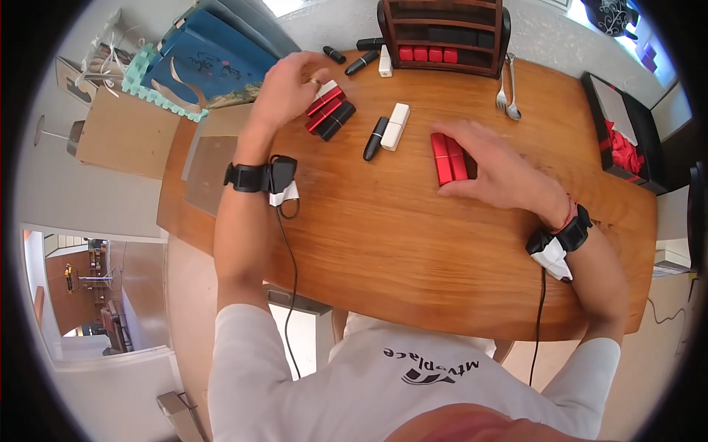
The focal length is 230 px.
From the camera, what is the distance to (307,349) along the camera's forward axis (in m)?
0.558

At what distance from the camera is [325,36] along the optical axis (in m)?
0.349

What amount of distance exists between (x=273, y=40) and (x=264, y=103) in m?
0.239

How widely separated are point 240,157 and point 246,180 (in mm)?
32

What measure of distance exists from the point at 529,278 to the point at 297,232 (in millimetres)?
373

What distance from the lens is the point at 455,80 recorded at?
0.309 meters

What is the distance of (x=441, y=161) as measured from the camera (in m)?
0.288

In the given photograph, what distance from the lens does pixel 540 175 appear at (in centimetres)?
20.3

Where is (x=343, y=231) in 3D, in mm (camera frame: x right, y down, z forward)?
(-28, 16, 343)

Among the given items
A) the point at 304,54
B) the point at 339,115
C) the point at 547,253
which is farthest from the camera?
the point at 339,115

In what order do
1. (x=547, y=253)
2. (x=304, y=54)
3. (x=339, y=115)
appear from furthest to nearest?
(x=339, y=115) > (x=304, y=54) > (x=547, y=253)

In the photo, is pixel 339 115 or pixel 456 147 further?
pixel 339 115

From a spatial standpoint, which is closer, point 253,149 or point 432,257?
point 253,149

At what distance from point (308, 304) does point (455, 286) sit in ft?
1.632

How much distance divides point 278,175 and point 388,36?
0.867 feet

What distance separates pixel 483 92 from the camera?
29.1cm

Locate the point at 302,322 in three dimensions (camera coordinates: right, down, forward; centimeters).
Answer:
(-16.4, 28.1, 56.0)

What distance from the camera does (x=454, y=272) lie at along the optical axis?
0.286m

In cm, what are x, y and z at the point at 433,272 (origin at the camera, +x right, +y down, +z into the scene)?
(9.8, 7.2, 29.5)

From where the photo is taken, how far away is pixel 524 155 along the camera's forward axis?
0.869 feet

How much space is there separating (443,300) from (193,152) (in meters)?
0.667

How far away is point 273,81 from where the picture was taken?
23.4cm

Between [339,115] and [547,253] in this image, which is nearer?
[547,253]
